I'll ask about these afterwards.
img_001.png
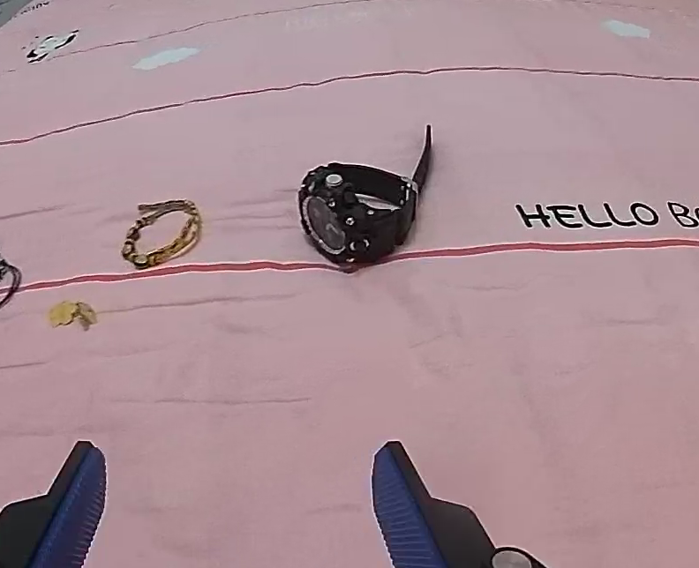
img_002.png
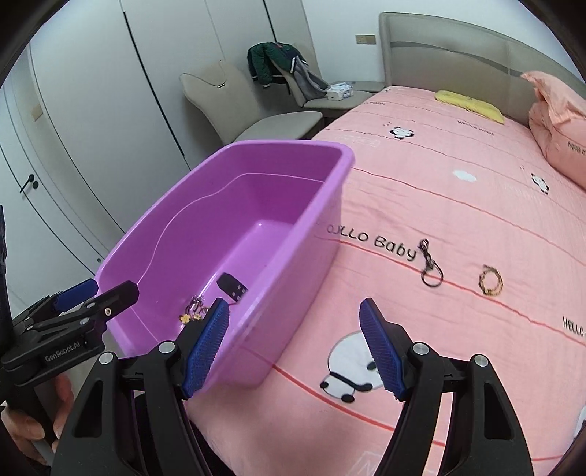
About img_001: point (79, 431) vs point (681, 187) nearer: point (79, 431)
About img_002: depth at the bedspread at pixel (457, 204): 415 millimeters
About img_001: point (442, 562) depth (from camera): 78 millimeters
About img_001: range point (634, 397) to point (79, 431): 275 millimeters
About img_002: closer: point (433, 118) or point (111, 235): point (433, 118)
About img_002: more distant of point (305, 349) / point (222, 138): point (222, 138)
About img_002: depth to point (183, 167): 1074 millimeters
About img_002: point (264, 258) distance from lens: 421 millimeters
